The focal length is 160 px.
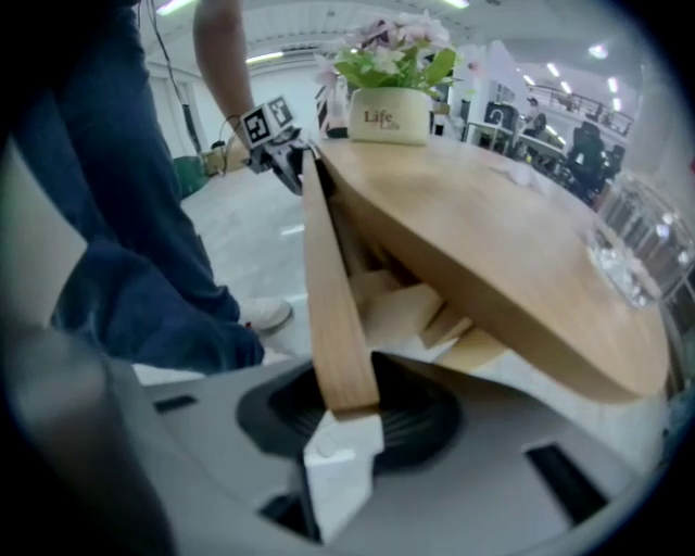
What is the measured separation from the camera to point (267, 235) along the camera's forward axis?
86.7cm

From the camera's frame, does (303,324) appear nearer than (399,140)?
No

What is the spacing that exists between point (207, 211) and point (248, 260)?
1.18 m

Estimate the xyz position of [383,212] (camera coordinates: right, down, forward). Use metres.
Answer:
(0.017, -0.034, 0.085)

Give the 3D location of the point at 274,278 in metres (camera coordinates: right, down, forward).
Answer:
(-0.330, 0.018, 0.655)

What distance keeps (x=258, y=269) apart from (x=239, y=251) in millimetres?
239

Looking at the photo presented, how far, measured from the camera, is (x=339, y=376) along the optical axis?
0.08 metres

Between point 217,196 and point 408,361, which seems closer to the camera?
point 408,361

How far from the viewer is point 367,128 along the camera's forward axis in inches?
7.45

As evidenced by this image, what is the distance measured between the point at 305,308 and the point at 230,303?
0.25m

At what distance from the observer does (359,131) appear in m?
0.20

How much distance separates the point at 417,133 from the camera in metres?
0.18

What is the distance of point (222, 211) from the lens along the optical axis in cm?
119.1

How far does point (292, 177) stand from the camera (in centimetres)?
28.6

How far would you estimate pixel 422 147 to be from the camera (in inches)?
7.52

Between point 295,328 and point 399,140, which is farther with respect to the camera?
point 295,328

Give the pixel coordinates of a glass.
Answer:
[641, 250]

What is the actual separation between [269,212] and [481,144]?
3.98 meters
